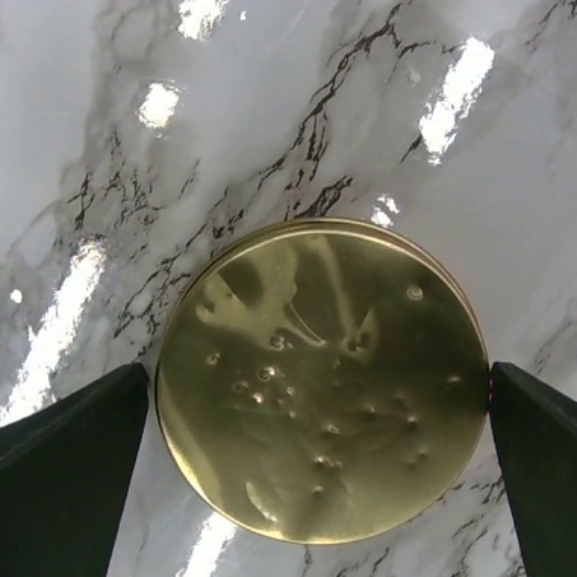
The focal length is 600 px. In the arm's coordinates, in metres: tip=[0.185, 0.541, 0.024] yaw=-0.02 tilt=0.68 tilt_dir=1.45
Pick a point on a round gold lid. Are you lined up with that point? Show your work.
Round gold lid: at (321, 386)
Where the gripper would land if lowered straight down: (316, 378)
Gap right in the picture ≈ 0.001 m
Gap up in the picture ≈ 0.002 m
Picture right, in the arm's axes = (cos(yaw), sin(yaw)) = (cos(-0.02), sin(-0.02)) = (1.000, -0.020)
Picture up, in the arm's axes = (-sin(yaw), cos(yaw)) = (0.020, 1.000)
Move = gap right × picture right + gap up × picture up = 0.001 × (1.000, -0.020) + 0.002 × (0.020, 1.000) = (0.001, 0.002) m
Goal = tip + move = (0.185, 0.541) + (0.001, 0.002) = (0.186, 0.543) m
Length of the move = √(0.001² + 0.002²) = 0.002 m
Lined up (within 0.02 m)? 0.002 < 0.02, so yes
